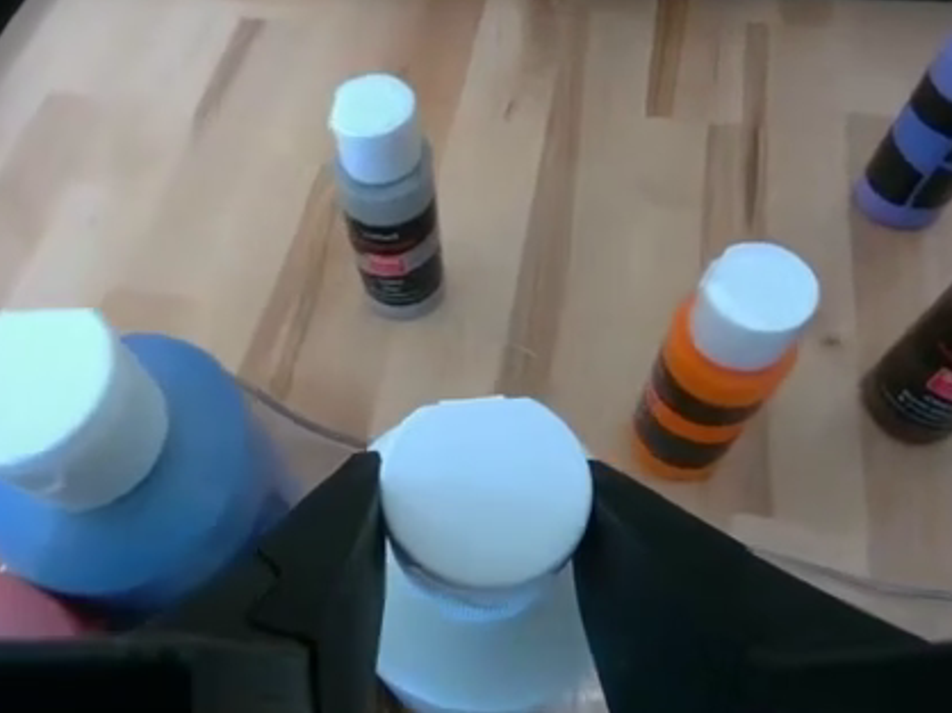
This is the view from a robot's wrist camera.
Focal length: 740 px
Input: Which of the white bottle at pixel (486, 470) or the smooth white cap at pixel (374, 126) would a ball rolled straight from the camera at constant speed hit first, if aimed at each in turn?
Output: the white bottle
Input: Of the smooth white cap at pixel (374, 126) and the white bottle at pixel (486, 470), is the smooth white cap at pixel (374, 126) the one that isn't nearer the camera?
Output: yes
